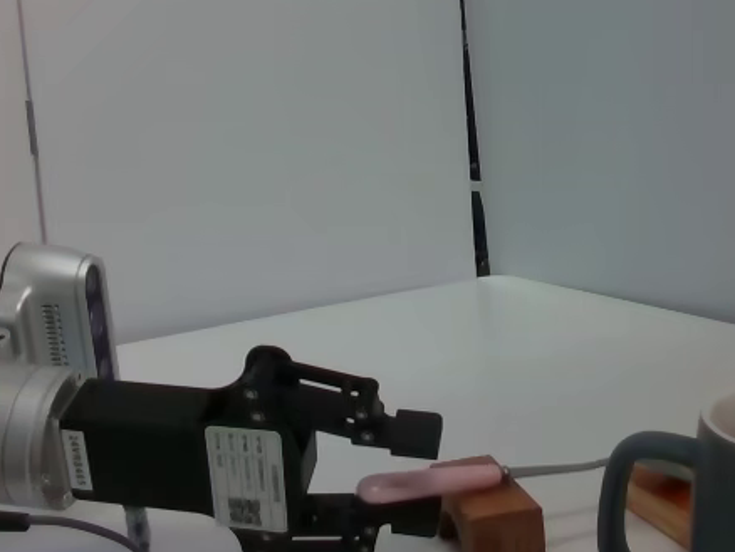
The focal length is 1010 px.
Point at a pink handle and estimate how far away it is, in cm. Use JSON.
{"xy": [398, 487], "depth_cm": 40.6}
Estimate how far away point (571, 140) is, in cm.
90.2
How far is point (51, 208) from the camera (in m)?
0.837
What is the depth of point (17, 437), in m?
0.372
